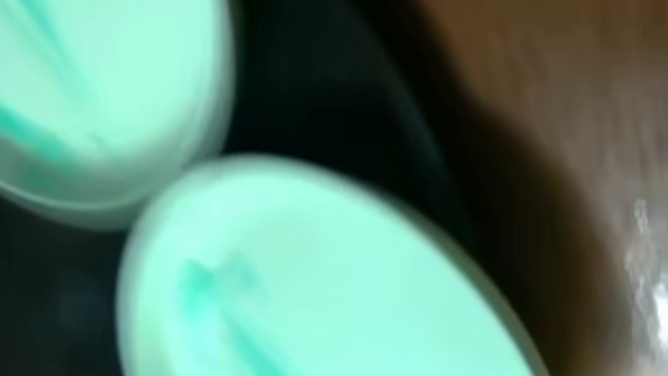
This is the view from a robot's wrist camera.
What distance separates point (29, 182) from point (536, 182)? I need it in cm. A rough figure will do.
Answer:
It comes to 19 centimetres.
Compute the depth of point (461, 272) in camera coordinates. I need it in cm. A rough figure will do.
Answer:
Looks like 23 centimetres.
Range to point (29, 182)? I need it in cm. A rough figure will do.
Answer:
I'd estimate 32 centimetres.
Depth of point (88, 98) from the viewer? I need it in cm. A rough figure will do.
Answer:
I'd estimate 30 centimetres.
Which is the far one, point (159, 300) or point (536, 182)?
Answer:
Looks like point (159, 300).
Which of point (44, 251) or point (200, 126) is the shorter distance from the camera?
Answer:
Point (200, 126), it seems.
Estimate the true distance between point (88, 98) and point (461, 272). I need it in cm. A rough figure will do.
Answer:
approx 15 centimetres
